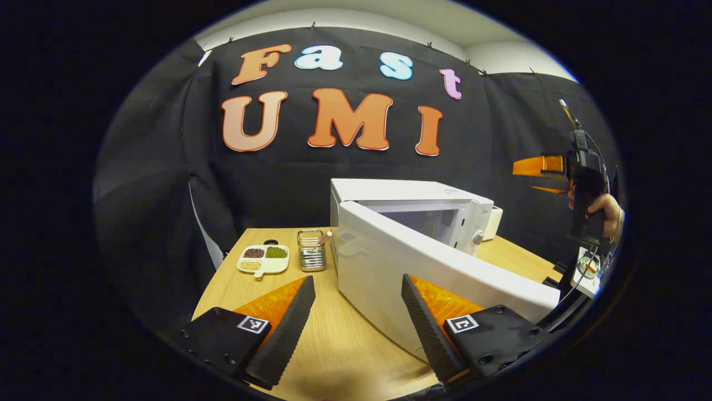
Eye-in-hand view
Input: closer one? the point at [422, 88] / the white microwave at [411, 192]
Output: The white microwave at [411, 192] is closer to the camera.
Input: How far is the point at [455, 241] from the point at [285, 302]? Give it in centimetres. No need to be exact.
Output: The distance is about 47 cm.
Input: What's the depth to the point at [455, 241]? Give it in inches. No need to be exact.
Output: The point at [455, 241] sits about 17 in away.
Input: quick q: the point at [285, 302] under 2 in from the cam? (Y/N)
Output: N
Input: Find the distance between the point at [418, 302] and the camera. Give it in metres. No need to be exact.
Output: It's about 0.10 m away.
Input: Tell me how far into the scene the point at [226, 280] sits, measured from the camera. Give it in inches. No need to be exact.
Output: About 14 in.
